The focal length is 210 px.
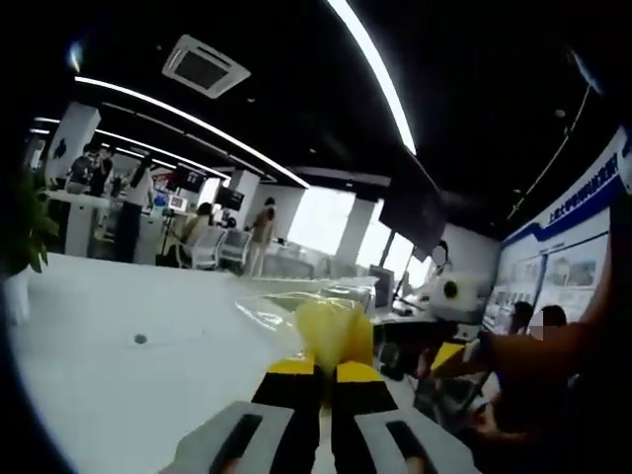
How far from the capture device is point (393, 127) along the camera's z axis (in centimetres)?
217.2

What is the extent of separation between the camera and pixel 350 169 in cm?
377.0

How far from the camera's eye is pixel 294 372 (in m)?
0.09

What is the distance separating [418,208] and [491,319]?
108.26 inches

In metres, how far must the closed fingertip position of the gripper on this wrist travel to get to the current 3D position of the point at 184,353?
0.47

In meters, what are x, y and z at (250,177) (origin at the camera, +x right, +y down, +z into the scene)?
(-2.087, -2.124, 5.183)

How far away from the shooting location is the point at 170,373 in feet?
0.97

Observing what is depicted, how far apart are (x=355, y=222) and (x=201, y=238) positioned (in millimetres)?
3261

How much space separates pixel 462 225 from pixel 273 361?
4.12 m

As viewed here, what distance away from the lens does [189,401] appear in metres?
0.26

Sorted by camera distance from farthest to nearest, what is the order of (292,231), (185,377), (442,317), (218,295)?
(292,231)
(218,295)
(185,377)
(442,317)

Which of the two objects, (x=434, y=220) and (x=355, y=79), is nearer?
(x=434, y=220)

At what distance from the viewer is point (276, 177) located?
521.5 centimetres

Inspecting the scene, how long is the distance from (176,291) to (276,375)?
0.79 m

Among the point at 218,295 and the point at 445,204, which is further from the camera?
the point at 445,204

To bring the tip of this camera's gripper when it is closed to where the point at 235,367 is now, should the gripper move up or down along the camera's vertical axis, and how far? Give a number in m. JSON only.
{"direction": "down", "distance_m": 0.232}

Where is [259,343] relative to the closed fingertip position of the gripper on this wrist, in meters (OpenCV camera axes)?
(-0.209, 0.227, 0.468)

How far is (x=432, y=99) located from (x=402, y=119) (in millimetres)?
464

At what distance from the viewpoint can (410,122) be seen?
157.4 cm

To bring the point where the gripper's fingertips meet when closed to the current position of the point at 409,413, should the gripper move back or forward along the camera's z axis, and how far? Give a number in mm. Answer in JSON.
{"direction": "back", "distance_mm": 70}

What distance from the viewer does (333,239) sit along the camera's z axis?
4738 mm

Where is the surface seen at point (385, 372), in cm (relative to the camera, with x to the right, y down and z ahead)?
(21.3, 42.4, 64.6)

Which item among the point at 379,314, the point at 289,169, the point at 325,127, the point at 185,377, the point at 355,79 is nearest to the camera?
the point at 185,377

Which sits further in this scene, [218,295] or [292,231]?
[292,231]

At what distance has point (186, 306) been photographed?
23.15 inches

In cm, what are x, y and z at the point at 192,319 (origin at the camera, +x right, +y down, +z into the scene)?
(-42.5, 20.4, 54.0)

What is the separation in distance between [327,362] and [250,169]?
5.90 m
